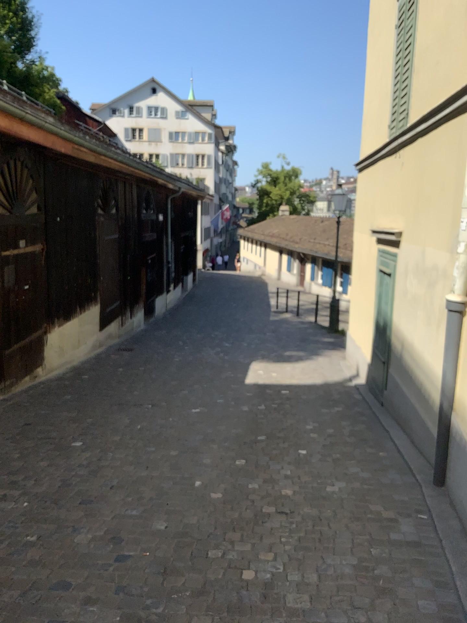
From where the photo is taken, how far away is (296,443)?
4945mm

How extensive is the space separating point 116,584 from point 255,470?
183 centimetres

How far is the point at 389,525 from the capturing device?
10.6 feet

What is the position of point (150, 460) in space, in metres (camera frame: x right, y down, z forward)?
(-0.72, 1.29, 4.48)

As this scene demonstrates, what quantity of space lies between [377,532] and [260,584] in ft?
2.94

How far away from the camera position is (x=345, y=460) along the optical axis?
176 inches

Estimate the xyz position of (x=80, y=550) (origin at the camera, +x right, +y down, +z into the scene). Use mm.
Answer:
(-862, 1343, 2930)

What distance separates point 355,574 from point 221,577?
27.0 inches

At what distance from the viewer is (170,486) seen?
3.90 meters

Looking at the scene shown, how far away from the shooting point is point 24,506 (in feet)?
11.6

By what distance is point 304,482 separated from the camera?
398 centimetres

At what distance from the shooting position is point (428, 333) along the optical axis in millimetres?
4324

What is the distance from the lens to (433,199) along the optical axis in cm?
447

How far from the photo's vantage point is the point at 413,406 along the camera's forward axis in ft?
15.2

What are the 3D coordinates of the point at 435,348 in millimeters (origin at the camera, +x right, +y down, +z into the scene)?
(1577, 301, 4113)
